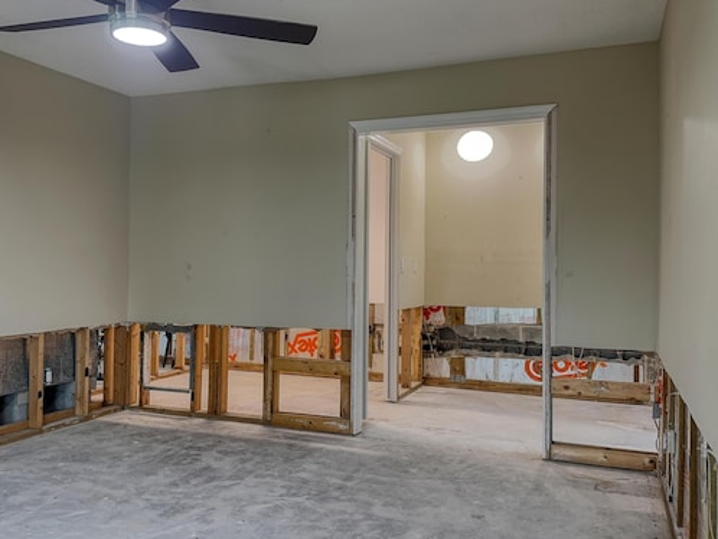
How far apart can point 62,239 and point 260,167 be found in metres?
1.62

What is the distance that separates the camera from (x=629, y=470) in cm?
391

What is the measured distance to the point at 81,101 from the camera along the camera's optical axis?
15.7 ft

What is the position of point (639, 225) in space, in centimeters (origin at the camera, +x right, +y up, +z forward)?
(178, 28, 390)

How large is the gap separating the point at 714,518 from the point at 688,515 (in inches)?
24.8

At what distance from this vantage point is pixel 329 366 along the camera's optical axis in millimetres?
4703

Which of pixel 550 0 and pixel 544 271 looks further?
pixel 544 271

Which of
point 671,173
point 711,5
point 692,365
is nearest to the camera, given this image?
point 711,5

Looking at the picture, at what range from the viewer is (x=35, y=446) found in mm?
4206

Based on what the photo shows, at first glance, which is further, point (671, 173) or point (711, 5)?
point (671, 173)

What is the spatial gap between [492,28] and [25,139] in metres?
3.31

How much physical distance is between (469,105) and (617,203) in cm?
119

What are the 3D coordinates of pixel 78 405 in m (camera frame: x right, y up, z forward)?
(-2.26, -1.10, 4.89)

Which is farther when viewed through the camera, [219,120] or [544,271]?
[219,120]

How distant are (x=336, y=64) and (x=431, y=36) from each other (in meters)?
0.82

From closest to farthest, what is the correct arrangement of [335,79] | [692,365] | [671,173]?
[692,365]
[671,173]
[335,79]

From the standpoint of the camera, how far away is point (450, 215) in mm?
6468

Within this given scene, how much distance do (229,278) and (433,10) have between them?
2.65m

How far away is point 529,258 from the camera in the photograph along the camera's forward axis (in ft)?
20.2

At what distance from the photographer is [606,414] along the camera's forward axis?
17.4 feet

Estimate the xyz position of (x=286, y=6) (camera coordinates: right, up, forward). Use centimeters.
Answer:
(-41, 147, 336)

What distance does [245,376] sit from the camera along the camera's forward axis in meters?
6.94

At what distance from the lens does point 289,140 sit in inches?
188
